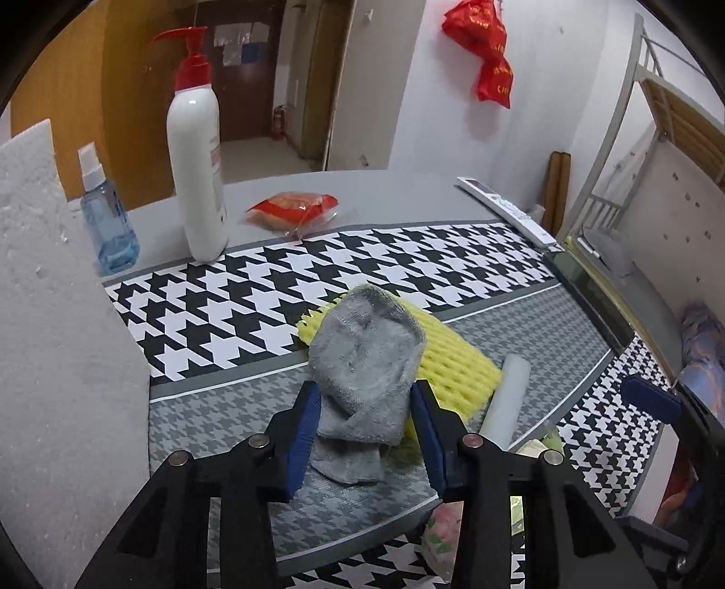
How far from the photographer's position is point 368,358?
0.427ft

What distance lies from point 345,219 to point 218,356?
191 mm

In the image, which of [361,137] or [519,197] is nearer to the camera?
[361,137]

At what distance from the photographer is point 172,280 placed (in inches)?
7.61

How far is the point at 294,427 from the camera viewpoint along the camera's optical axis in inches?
3.32

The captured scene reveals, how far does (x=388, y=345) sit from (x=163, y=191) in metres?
2.21

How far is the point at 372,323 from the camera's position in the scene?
0.454 feet

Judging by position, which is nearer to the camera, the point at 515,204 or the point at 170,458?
the point at 170,458

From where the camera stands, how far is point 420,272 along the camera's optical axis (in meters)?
0.24

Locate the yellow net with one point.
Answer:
[453, 362]

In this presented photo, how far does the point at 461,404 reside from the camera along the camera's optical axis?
132mm

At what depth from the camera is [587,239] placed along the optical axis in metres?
1.06

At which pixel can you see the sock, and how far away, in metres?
[362,362], 0.129 metres

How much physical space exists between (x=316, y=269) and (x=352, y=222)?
8.6 cm

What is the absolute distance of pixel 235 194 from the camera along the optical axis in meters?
0.30

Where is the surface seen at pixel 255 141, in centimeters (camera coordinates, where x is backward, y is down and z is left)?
(-273.9, -213.1, 133.7)

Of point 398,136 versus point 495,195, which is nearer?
point 495,195

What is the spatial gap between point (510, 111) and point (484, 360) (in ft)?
5.54

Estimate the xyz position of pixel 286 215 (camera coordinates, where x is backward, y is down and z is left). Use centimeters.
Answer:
(-24.1, -9.3, 7.3)
